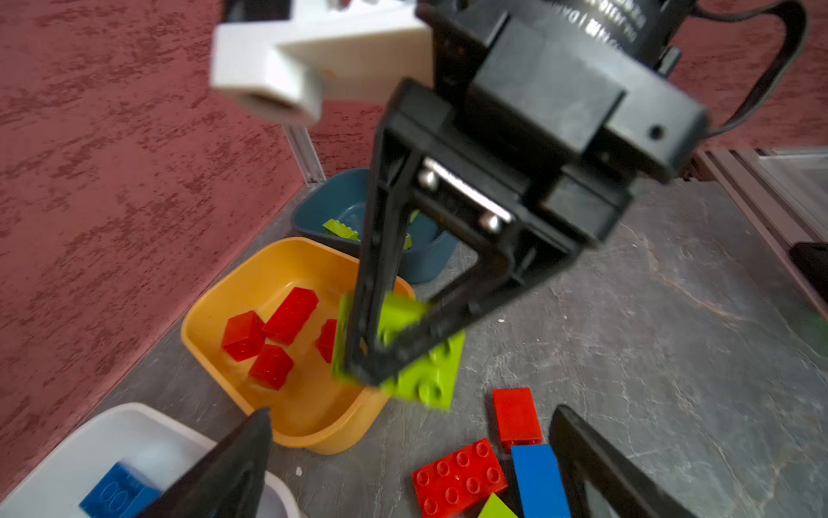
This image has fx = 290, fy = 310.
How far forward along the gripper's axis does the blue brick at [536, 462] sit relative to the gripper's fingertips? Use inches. The blue brick at [536, 462]: 2.2in.
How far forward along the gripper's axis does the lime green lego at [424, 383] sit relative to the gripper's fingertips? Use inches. The lime green lego at [424, 383]: 0.9in.
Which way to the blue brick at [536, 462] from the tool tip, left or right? Should be right.
